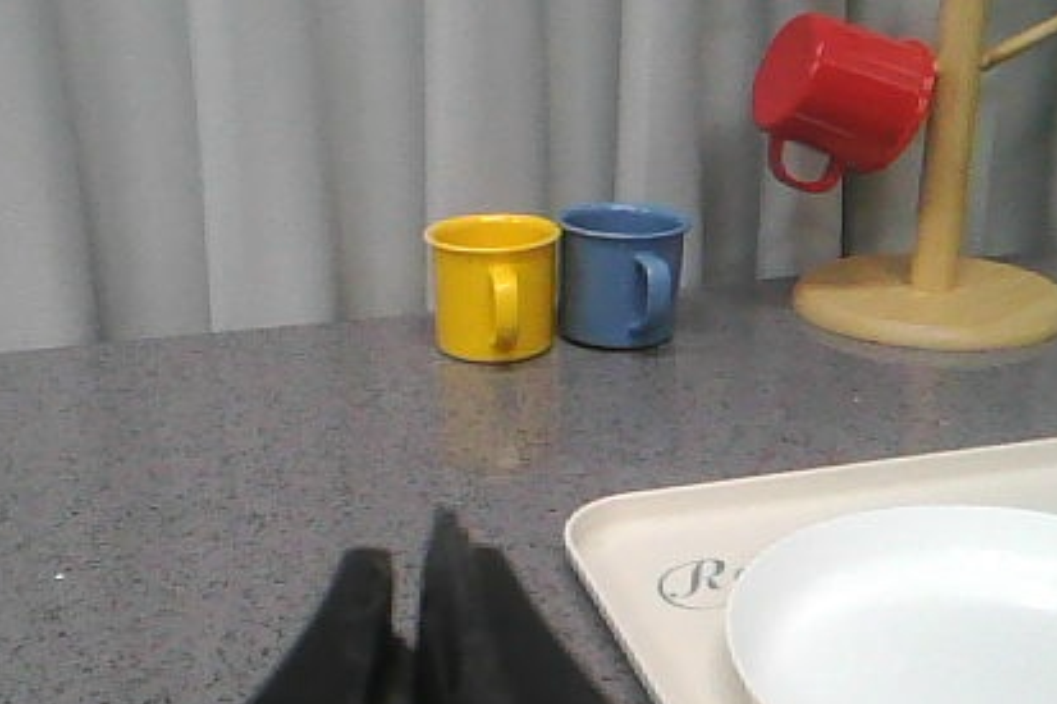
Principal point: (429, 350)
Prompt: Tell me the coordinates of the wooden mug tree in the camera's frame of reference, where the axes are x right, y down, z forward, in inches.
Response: (11.2, -5.9, 27.3)

